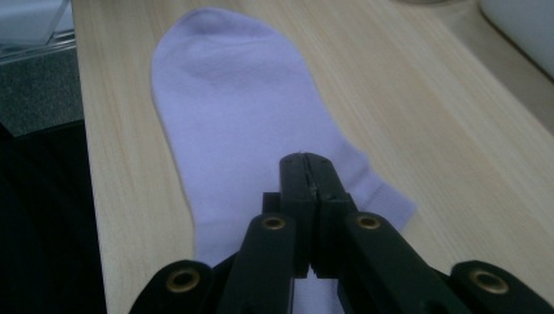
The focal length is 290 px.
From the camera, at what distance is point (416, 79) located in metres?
0.174

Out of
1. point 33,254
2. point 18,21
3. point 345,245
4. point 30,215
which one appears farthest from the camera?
point 18,21

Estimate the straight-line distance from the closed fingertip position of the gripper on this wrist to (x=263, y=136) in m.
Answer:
0.043

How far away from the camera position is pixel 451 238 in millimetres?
130

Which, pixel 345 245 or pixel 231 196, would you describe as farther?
pixel 231 196

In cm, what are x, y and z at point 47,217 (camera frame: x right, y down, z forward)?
(-17.4, 4.6, 21.5)

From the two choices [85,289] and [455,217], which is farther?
[85,289]

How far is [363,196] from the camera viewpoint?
13.6 centimetres

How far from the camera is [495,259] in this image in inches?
4.97

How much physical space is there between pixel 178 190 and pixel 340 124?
90mm

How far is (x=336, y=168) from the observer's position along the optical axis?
0.142 m

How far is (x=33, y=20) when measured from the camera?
1.051 metres

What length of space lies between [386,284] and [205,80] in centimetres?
14.5

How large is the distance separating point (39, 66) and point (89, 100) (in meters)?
1.179

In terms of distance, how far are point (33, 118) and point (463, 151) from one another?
1.175 metres

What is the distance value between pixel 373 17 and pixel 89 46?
18.5 cm

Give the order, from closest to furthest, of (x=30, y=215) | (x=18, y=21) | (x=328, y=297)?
1. (x=328, y=297)
2. (x=30, y=215)
3. (x=18, y=21)

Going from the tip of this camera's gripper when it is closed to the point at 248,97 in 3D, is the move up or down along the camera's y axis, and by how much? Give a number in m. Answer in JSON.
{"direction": "up", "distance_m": 0.040}

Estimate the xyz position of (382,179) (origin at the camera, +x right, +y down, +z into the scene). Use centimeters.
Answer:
(5.3, 1.1, 14.1)

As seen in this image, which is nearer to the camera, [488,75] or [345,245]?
[345,245]

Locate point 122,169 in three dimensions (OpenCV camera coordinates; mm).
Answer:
(-74, 6, 136)

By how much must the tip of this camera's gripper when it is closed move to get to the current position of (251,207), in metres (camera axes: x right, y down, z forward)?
(-0.020, 0.017, 0.019)

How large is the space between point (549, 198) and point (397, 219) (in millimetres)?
81

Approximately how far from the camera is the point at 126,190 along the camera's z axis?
0.131 metres

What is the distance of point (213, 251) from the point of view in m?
0.121

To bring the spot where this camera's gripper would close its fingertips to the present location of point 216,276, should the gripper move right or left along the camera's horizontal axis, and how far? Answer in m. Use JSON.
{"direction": "left", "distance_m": 0.021}

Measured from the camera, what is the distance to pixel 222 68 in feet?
0.549
